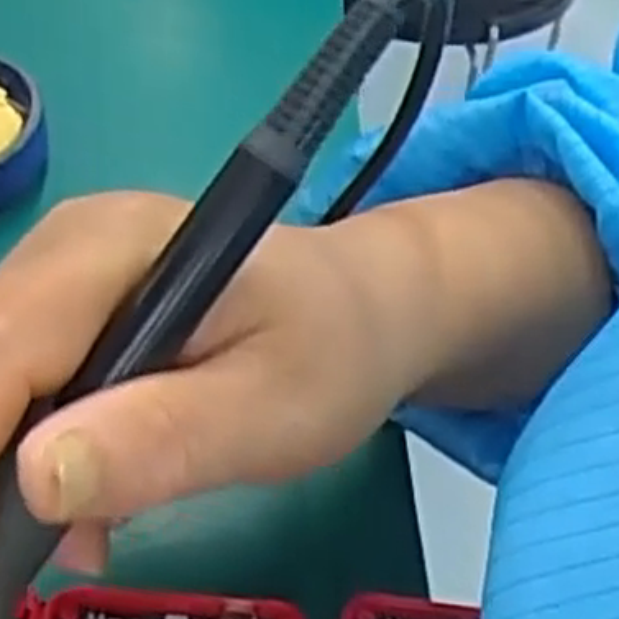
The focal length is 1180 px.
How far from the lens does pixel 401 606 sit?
0.29 meters

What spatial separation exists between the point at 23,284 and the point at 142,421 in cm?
3.2

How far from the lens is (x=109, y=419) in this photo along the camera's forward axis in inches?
7.58

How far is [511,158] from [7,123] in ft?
0.56

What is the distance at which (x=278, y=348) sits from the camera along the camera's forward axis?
218mm

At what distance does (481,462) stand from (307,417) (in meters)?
0.12

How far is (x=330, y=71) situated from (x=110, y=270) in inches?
2.05

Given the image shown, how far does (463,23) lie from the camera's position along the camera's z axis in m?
1.03

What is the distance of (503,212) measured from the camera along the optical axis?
11.88 inches

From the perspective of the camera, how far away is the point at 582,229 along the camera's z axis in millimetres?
299

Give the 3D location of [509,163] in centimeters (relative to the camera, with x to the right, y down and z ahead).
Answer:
(5.5, -4.0, 32.5)

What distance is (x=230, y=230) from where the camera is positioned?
0.666ft

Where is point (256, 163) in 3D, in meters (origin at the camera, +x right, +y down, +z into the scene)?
(-0.009, -0.025, 0.199)

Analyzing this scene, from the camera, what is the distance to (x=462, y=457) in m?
0.33

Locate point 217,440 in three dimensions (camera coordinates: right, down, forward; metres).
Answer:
(-0.016, 0.022, 0.203)

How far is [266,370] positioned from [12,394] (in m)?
0.05

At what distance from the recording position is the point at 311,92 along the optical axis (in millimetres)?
200
